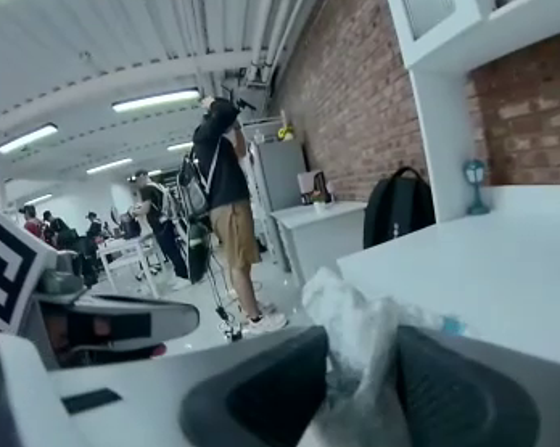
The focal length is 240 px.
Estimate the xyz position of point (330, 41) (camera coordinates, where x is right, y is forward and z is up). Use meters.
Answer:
(0.301, 1.571, 1.405)

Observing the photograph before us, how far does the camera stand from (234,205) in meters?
1.582

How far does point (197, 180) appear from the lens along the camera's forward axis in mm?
1579

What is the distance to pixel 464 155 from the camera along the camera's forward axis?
2.049ft

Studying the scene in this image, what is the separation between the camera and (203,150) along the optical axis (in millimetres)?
1542

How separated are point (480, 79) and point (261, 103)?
3.817m

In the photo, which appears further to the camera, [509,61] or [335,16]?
[335,16]

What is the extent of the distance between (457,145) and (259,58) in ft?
8.870

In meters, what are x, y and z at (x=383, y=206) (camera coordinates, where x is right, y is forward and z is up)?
(0.409, 0.910, 0.065)

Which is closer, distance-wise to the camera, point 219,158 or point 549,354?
point 549,354

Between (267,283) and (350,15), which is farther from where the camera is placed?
(267,283)

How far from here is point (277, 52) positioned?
2362mm

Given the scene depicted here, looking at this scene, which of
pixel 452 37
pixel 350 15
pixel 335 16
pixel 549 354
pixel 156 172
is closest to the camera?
pixel 549 354

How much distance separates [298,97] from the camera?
8.522ft

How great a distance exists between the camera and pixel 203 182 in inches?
62.27

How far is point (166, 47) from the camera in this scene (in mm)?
2566

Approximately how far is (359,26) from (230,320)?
2.204m

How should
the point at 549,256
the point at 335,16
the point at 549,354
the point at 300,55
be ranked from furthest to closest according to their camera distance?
the point at 300,55
the point at 335,16
the point at 549,256
the point at 549,354

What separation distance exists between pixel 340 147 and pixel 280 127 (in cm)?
145.3

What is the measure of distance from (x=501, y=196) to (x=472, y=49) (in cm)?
48.3

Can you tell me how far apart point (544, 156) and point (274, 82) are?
149.21 inches

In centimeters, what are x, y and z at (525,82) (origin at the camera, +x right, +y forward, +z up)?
(71.5, 41.7, 44.1)

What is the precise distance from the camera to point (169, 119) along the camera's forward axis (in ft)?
14.311
